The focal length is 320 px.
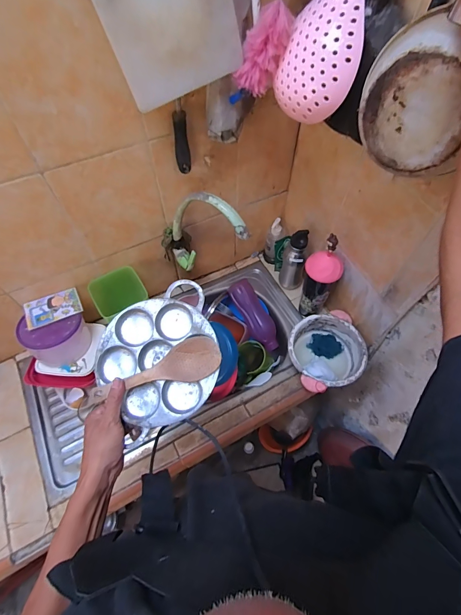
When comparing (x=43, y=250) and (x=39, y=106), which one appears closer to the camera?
(x=39, y=106)

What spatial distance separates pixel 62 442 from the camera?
764 millimetres

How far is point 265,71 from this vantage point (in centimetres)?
50.2

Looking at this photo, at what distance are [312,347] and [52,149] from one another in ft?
2.408

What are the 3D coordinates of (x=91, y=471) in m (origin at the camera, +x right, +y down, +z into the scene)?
(-0.181, 0.212, 0.413)

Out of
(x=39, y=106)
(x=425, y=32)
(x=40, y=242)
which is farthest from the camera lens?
(x=40, y=242)

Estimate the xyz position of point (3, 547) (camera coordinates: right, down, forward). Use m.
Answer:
(-0.462, 0.488, 0.646)

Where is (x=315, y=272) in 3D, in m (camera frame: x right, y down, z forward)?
(0.205, -0.085, 0.771)

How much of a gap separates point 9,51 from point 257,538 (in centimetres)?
63.0

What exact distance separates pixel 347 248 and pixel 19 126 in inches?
26.57

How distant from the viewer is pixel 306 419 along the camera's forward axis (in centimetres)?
114.1

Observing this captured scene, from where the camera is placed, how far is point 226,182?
0.765 metres

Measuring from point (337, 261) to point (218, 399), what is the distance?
1.520ft

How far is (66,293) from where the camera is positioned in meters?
0.772

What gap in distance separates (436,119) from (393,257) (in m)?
0.302

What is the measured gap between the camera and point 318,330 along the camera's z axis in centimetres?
89.5

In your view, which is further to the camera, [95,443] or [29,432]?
[29,432]

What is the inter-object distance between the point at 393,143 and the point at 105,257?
0.622 metres

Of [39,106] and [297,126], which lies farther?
[297,126]

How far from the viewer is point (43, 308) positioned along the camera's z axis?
739 millimetres

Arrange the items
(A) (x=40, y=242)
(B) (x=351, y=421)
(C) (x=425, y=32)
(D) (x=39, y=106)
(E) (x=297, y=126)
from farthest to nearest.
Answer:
(B) (x=351, y=421)
(E) (x=297, y=126)
(A) (x=40, y=242)
(D) (x=39, y=106)
(C) (x=425, y=32)

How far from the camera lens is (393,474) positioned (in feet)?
0.698

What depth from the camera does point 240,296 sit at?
0.952 metres
